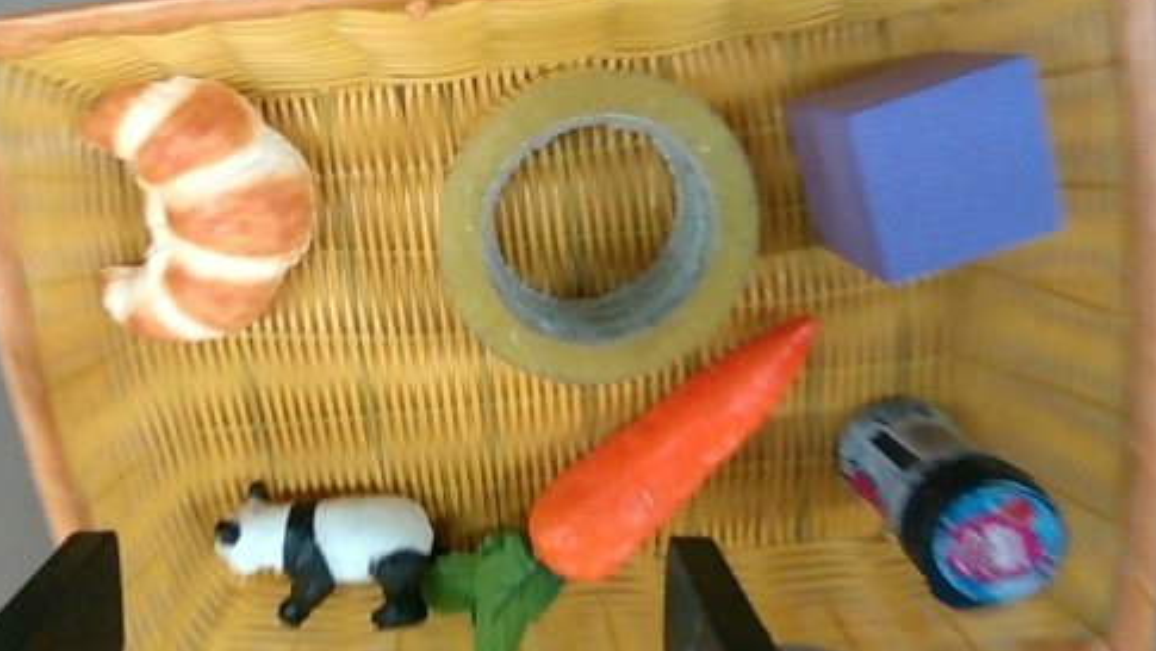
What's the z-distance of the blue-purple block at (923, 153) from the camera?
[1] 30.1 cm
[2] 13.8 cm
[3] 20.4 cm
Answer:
[1]
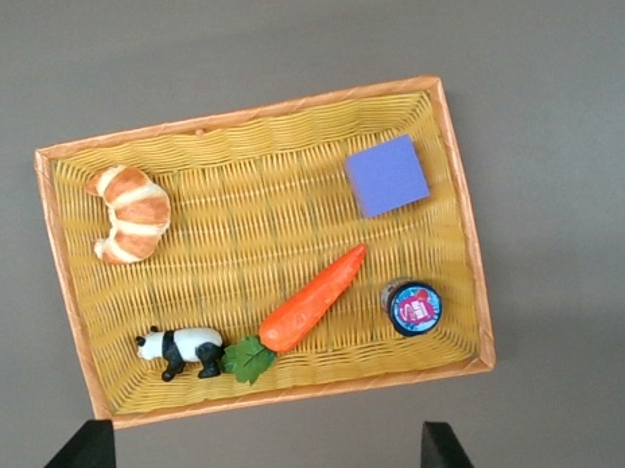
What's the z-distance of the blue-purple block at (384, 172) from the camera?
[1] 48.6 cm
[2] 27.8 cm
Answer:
[1]
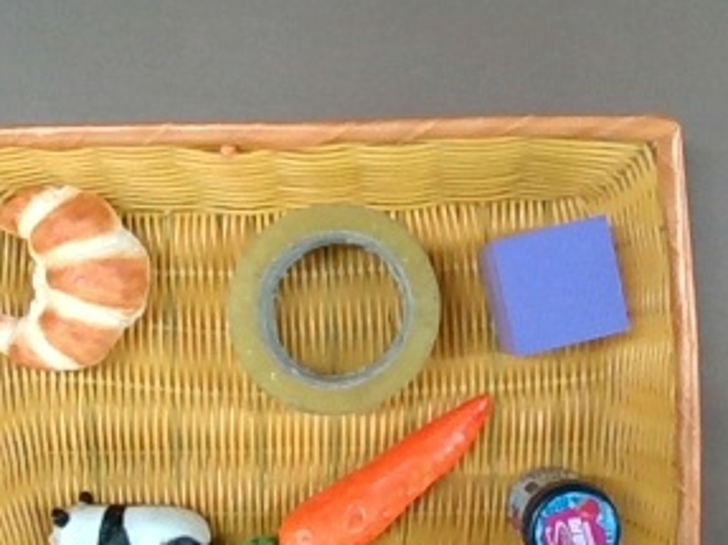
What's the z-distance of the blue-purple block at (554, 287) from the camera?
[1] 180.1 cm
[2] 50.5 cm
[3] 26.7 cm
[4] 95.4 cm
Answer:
[2]
